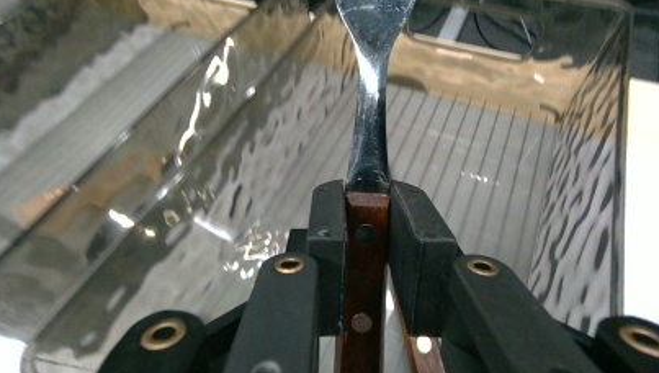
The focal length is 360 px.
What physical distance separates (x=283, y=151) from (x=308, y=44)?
0.06 m

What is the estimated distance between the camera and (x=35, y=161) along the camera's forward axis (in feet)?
0.82

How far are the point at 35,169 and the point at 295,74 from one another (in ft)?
0.66

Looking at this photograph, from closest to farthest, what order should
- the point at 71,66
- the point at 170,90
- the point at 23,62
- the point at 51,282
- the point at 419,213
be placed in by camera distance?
the point at 419,213 < the point at 51,282 < the point at 170,90 < the point at 23,62 < the point at 71,66

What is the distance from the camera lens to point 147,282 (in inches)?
7.69

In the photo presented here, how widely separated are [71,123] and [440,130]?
27.5cm

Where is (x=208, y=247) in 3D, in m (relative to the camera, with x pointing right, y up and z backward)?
(-0.069, -0.035, -0.204)

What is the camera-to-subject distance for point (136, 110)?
27.2 centimetres

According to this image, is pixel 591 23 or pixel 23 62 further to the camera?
pixel 23 62

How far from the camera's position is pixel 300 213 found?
0.21m

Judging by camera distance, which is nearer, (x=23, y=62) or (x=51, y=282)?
(x=51, y=282)

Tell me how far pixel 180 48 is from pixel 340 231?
306 mm

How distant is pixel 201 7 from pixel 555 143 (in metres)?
0.30

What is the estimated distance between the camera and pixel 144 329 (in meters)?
0.06

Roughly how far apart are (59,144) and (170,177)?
0.14 metres

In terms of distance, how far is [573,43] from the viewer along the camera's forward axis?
0.21m

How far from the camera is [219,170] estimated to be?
0.16 m

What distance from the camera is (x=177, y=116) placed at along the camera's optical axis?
17.6 cm

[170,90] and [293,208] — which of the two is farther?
[293,208]

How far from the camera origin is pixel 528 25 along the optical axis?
0.694 ft

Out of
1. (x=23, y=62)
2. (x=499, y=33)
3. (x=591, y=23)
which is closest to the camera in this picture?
(x=591, y=23)

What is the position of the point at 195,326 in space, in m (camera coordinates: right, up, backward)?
(-0.022, -0.023, -0.059)

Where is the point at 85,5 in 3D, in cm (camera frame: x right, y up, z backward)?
(-20.0, 14.8, -28.8)
